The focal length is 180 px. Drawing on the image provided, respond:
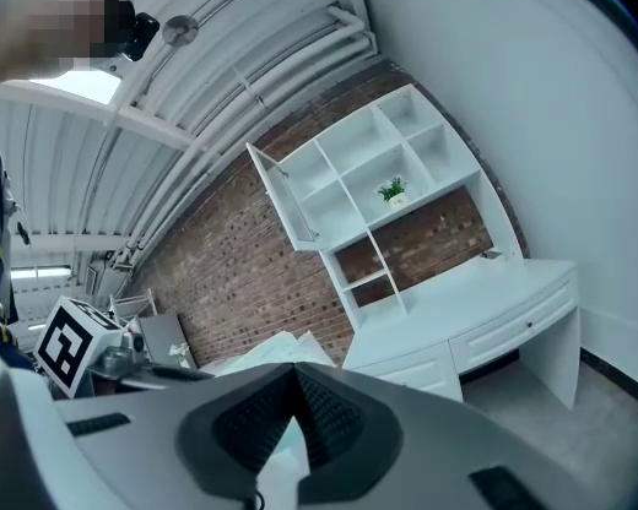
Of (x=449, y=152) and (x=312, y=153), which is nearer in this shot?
(x=449, y=152)

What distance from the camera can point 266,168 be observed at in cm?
92.9

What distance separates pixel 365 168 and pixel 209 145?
4.615 ft

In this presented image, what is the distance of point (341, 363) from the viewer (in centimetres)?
132.2

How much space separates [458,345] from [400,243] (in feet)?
2.607

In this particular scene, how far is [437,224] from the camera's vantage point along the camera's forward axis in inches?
45.48

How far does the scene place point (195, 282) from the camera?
1821mm

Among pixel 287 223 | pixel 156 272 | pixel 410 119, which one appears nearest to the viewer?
pixel 287 223

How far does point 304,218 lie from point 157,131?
57.96 inches

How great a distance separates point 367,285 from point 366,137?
1.036 metres

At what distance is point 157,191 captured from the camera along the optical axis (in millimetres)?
1418

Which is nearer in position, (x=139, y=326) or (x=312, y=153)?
(x=312, y=153)

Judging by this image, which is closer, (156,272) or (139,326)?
(139,326)

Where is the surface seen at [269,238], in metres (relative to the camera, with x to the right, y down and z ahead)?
(-0.416, -0.144, 1.528)

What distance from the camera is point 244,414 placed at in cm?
5.6

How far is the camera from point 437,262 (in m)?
1.150

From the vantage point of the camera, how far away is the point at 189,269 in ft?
6.098

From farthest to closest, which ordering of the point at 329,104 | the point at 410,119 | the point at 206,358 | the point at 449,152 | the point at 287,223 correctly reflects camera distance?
the point at 206,358 > the point at 329,104 > the point at 410,119 > the point at 449,152 > the point at 287,223

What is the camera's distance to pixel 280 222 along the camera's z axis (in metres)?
1.499

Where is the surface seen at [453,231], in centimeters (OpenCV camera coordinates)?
(89.3, -17.0, 112.3)

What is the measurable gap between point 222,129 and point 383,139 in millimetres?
1343

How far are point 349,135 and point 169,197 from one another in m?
1.840

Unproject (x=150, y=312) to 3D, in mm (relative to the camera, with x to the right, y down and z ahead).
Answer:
(-2598, 850, 2096)
